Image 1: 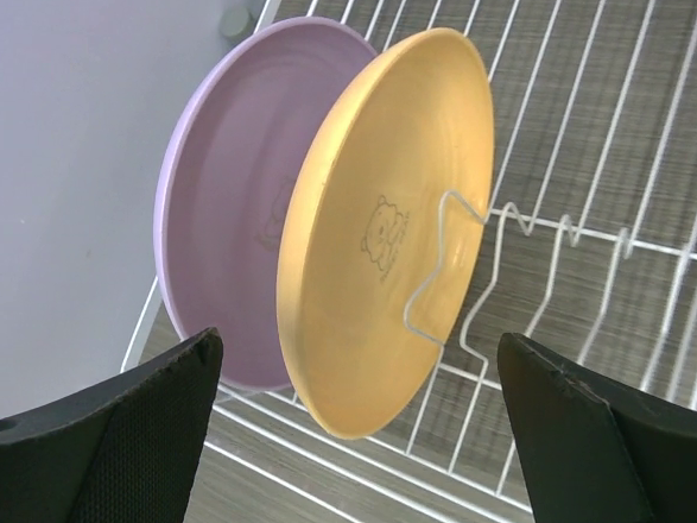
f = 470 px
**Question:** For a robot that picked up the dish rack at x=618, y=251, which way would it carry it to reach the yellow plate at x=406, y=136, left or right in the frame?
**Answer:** left

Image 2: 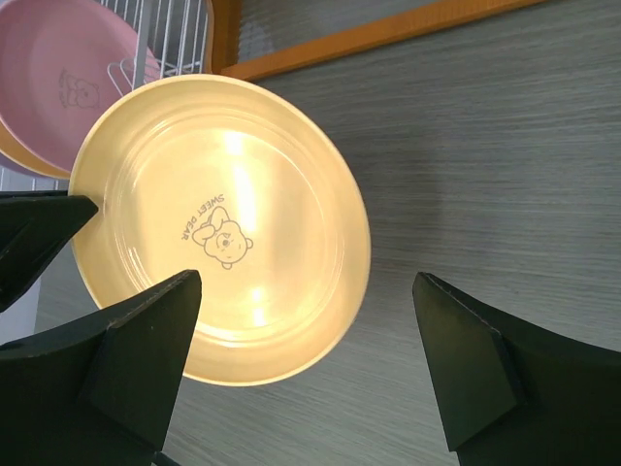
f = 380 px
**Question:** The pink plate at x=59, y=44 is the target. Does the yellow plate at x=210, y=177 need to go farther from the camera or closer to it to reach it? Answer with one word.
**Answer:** farther

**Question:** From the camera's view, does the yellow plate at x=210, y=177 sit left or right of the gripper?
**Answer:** left

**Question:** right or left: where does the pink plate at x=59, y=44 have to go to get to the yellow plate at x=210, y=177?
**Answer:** right

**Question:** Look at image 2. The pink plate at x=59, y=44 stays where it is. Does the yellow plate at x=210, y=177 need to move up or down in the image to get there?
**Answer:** up

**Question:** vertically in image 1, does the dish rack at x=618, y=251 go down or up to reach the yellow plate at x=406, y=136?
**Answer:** up

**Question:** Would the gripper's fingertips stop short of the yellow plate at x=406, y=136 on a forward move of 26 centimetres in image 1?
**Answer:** no

